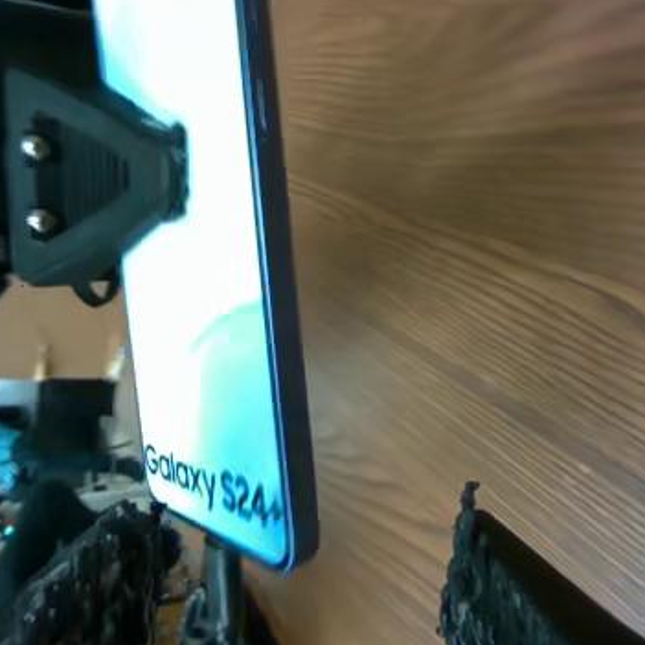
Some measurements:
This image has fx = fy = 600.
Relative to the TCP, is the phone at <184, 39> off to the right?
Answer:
No.
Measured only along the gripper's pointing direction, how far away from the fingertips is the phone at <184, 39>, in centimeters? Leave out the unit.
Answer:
6.9
